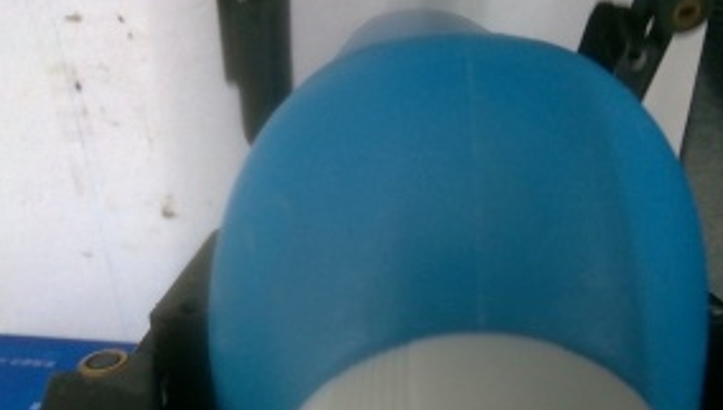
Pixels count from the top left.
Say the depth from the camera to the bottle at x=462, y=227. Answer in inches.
2.9 in.
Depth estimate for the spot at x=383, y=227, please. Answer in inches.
2.9 in.
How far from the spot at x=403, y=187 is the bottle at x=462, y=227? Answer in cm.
1.0 cm.
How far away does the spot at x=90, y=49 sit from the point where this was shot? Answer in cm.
26.6 cm.
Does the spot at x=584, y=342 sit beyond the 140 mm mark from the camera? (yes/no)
No.
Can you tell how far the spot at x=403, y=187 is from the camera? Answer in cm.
7.5 cm.
